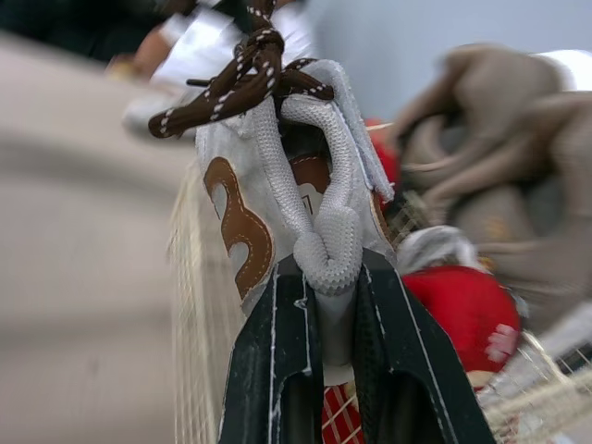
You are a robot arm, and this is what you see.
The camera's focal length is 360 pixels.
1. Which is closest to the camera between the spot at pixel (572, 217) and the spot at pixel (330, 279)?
I'd say the spot at pixel (330, 279).
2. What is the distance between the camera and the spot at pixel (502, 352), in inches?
6.2 inches from the camera.
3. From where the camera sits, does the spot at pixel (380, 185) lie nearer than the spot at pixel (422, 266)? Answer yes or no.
Yes.
